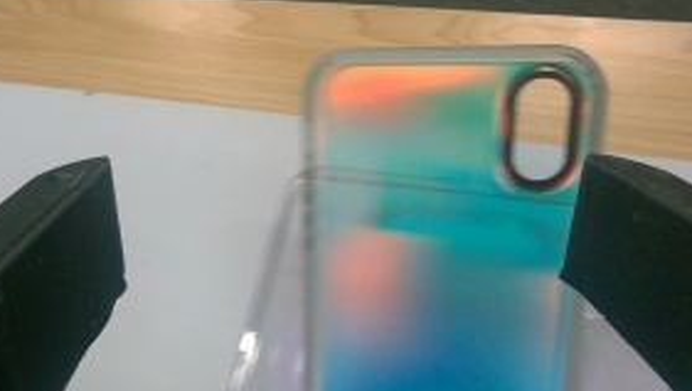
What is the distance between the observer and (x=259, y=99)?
30.1cm

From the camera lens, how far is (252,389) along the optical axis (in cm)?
19.9

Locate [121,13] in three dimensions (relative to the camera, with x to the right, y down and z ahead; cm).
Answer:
(-15.4, -12.6, 35.7)

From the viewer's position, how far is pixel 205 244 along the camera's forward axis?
233mm

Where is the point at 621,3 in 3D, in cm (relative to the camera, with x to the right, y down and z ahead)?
(60.0, -42.0, 120.9)

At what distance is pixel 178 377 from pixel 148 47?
22.1cm

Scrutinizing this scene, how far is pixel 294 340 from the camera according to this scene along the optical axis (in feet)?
0.677

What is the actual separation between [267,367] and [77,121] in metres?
0.175

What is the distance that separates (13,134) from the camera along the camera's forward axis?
11.13 inches

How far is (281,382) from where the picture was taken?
0.199m

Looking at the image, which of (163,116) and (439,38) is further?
(439,38)

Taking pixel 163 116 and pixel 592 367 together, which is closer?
pixel 592 367

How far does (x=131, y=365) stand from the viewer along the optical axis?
20.9 cm

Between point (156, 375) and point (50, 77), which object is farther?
point (50, 77)

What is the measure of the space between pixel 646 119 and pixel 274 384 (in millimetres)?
214

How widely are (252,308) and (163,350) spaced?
3.9cm

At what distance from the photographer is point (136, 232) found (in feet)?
0.790

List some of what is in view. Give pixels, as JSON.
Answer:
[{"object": "clear tray", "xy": [262, 389]}, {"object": "iridescent teal-and-orange phone case", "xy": [444, 269]}]
